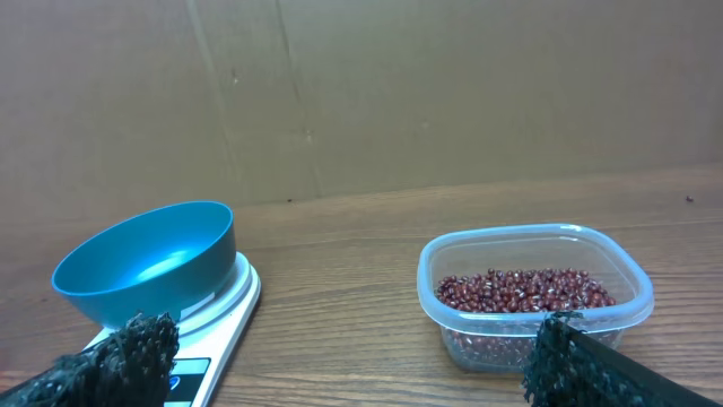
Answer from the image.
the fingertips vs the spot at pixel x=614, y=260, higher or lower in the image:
lower
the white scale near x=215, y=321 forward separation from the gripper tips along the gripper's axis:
203 mm
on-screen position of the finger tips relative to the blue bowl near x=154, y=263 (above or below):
below
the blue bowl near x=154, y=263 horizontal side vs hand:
left
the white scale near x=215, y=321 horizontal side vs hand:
left
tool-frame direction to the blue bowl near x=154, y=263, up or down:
down
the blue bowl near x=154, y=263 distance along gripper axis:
286 mm
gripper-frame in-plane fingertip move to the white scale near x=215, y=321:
left 141 mm, down 183 mm
